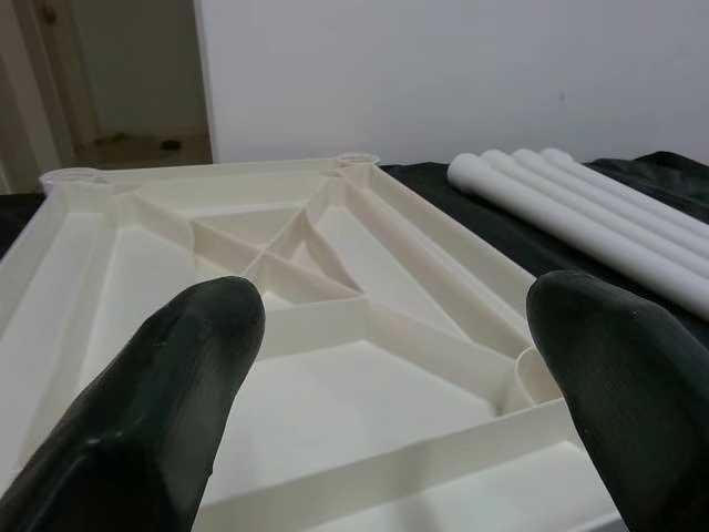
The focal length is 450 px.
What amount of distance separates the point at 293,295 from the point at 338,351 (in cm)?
6.5

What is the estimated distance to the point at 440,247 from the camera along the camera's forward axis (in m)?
0.387

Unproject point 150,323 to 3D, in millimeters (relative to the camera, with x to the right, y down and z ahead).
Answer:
(-35, 9, 74)

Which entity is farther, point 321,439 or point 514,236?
point 514,236

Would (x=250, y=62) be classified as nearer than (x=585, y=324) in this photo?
No

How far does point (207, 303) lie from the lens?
82 millimetres

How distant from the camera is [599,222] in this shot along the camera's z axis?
1.438ft

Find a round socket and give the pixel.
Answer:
(532, 382)

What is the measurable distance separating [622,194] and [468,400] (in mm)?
381

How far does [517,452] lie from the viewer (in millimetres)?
193

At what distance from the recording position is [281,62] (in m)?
0.534

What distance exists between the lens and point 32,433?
0.187 metres

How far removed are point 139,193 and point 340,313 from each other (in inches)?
10.77

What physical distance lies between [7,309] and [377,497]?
0.786ft

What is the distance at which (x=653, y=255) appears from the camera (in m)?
0.372

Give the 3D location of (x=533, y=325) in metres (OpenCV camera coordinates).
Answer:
(0.039, 0.013, 0.101)

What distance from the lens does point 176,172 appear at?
1.596ft

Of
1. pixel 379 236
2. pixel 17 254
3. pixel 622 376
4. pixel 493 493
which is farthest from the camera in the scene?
pixel 379 236
